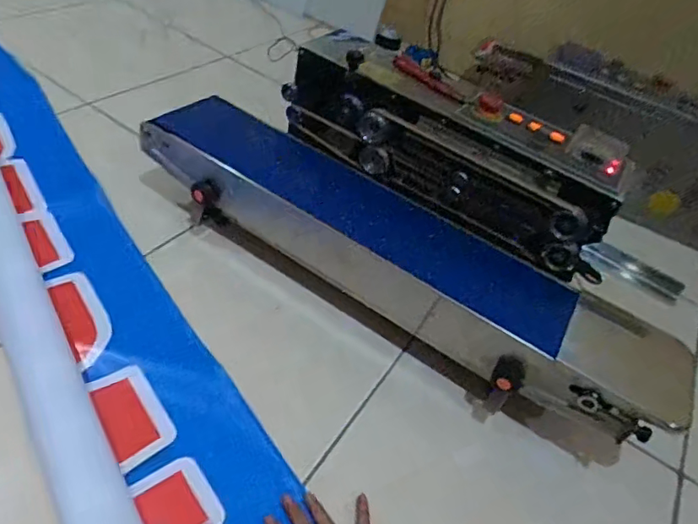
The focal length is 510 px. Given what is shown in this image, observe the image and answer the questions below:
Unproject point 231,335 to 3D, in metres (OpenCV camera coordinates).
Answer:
(-0.179, 0.112, 0.780)

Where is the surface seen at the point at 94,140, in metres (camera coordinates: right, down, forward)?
(-0.501, -0.238, 1.008)

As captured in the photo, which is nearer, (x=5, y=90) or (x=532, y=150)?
(x=532, y=150)

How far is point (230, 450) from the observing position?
23.40 inches

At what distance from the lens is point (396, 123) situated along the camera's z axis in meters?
0.76

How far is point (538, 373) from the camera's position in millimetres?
615

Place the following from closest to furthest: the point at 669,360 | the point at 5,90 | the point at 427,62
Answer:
the point at 669,360
the point at 5,90
the point at 427,62

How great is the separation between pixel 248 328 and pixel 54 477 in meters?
0.32

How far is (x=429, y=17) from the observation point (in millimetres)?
1545

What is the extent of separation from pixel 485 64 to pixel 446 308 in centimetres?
90.8

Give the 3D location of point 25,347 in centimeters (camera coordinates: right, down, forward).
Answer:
(-37.7, 10.0, 59.7)

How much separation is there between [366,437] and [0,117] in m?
0.88

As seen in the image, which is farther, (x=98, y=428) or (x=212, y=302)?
(x=212, y=302)

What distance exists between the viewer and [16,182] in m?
0.84

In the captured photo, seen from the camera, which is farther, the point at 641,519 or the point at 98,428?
the point at 641,519

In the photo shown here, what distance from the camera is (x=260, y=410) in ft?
2.34

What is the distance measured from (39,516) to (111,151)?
674mm

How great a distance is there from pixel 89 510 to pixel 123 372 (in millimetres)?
177

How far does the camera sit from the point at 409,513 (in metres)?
0.57

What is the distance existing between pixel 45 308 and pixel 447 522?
0.55 m

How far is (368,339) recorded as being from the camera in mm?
751

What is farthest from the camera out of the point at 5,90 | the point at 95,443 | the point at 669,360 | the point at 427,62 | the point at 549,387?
the point at 427,62

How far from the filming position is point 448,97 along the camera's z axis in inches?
31.24
